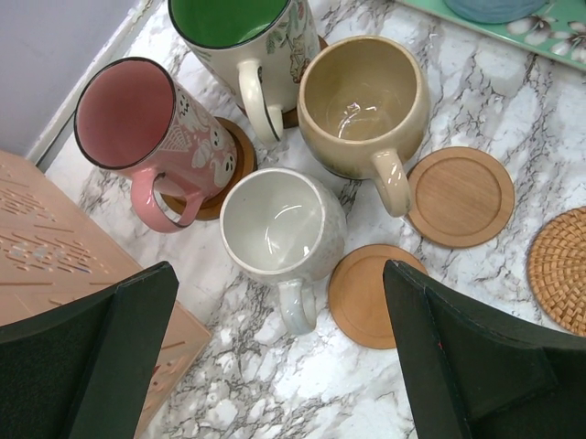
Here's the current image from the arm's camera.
Is point (211, 94) more than 86 cm from where the picture was taken? Write 1 for yes and 0 for no.
0
the camera and point (312, 70) less than 15 cm apart? Write 1 for yes and 0 for no.
0
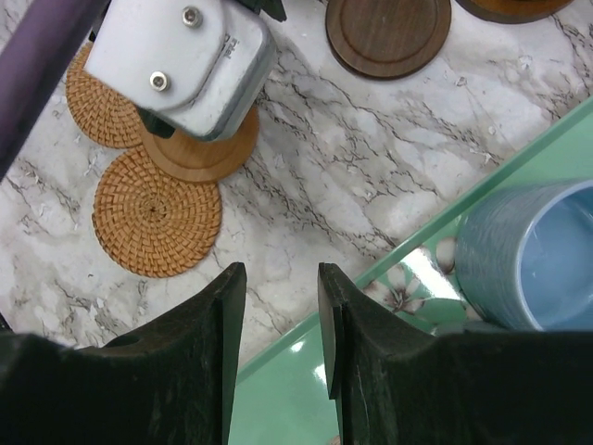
Is point (478, 142) more than 62 cm from where the picture was taken? Write 1 for yes and 0 for no.
0
the camera and point (267, 177) less than 64 cm apart? Write 1 for yes and 0 for no.
1
